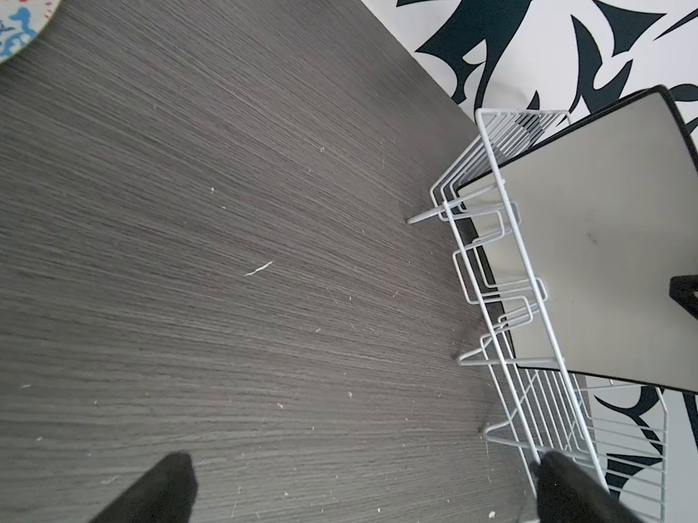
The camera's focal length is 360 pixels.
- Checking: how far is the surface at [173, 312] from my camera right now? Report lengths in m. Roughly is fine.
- 0.20 metres
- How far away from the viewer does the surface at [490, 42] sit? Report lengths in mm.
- 491 millimetres
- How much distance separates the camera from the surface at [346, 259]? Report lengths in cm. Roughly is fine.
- 31 centimetres
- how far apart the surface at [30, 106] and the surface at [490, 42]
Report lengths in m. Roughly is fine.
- 0.51 metres
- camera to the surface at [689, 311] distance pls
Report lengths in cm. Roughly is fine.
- 24 centimetres
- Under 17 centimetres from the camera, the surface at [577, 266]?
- no
